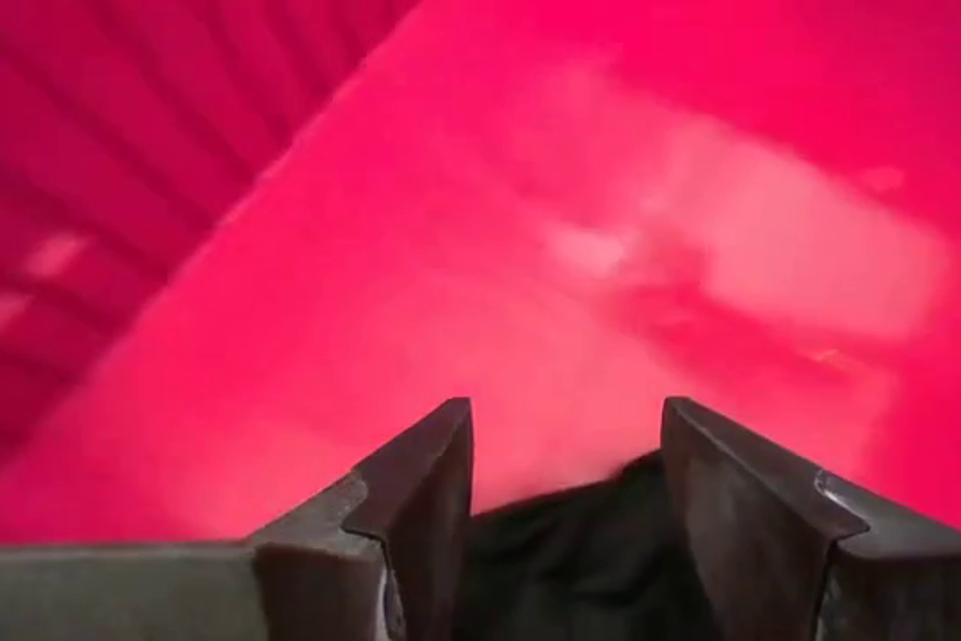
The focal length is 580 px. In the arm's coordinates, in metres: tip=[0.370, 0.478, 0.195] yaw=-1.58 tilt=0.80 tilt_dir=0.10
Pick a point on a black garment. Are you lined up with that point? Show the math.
Black garment: pixel (577, 543)
Going straight down, the gripper lands at: (577, 514)
Gap right in the image ≈ -0.001 m
Gap up in the image ≈ -0.011 m
Image right, in the arm's axes = (cos(yaw), sin(yaw)) = (cos(-1.58), sin(-1.58)) = (-0.009, -1.000)
Image up, in the arm's axes = (-sin(yaw), cos(yaw)) = (1.000, -0.009)
Move = gap right × image right + gap up × image up = -0.001 × (-0.009, -1.000) + (-0.011) × (1.000, -0.009) = (-0.011, 0.001) m
New position = tip + move = (0.370, 0.478) + (-0.011, 0.001) = (0.359, 0.479) m
Distance to move = √((-0.011)² + 0.001²) = 0.011 m
Lined up (within 0.02 m)? 0.011 < 0.02, so yes
